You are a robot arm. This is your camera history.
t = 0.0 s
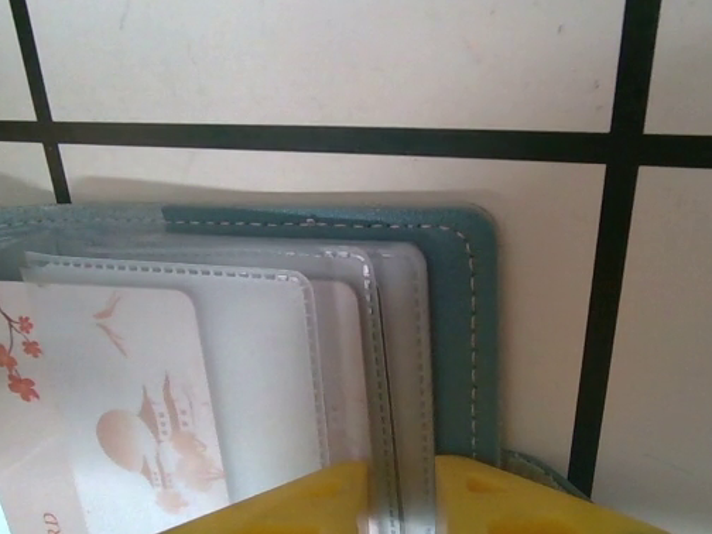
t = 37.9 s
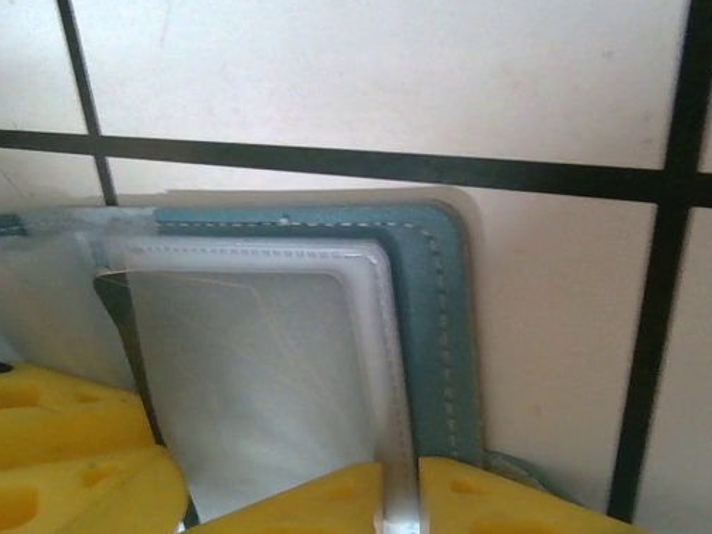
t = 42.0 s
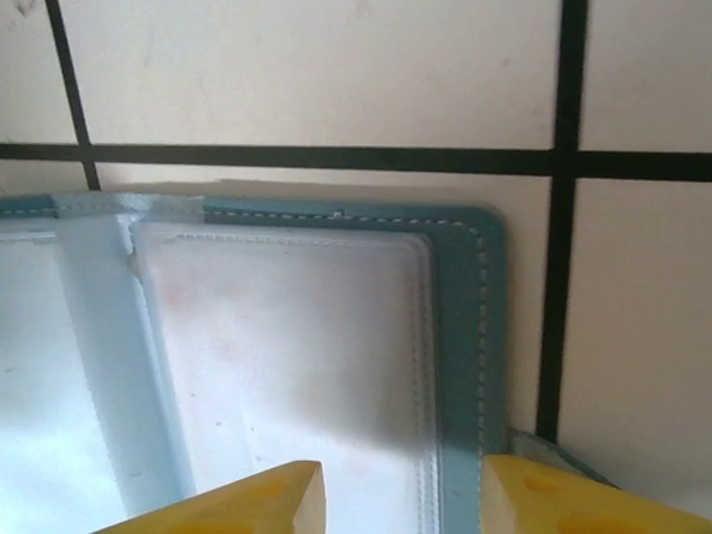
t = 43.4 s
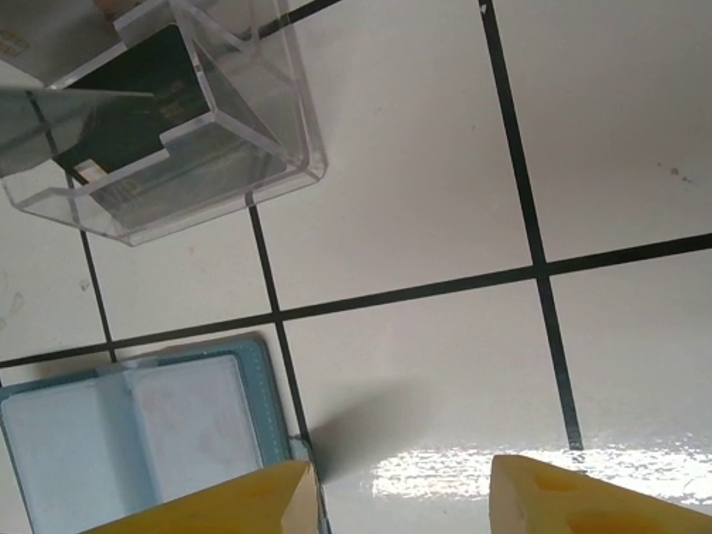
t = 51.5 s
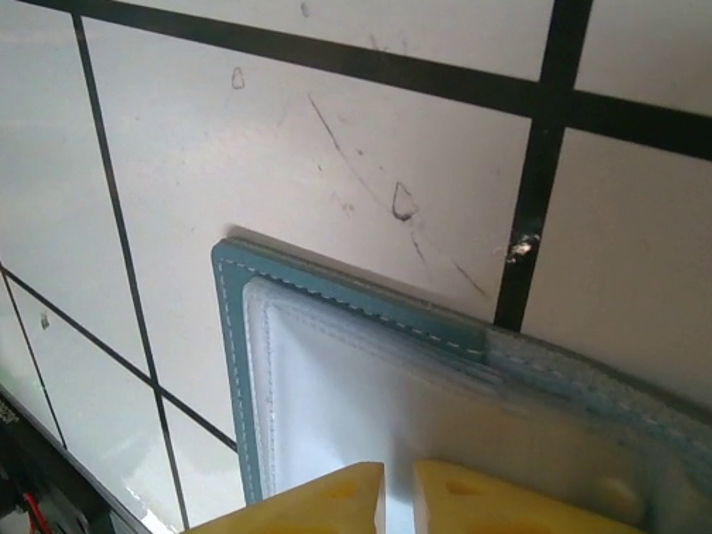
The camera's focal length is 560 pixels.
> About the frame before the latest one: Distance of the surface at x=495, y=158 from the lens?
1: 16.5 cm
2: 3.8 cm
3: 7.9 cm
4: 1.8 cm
1
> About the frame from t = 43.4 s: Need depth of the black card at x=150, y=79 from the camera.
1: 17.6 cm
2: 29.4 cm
1
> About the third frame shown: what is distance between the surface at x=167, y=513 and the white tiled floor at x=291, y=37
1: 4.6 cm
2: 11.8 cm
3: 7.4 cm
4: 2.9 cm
3
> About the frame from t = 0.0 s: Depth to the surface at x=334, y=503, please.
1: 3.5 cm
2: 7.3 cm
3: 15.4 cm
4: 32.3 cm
2
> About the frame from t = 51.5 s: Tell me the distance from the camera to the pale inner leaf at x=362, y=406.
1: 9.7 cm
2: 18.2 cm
1
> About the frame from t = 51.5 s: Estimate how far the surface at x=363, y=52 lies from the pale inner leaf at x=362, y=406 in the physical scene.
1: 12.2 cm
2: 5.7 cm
2
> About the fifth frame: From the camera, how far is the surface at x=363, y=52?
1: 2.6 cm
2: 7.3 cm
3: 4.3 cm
2
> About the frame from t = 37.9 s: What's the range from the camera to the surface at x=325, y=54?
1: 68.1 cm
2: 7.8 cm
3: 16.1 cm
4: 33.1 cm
2
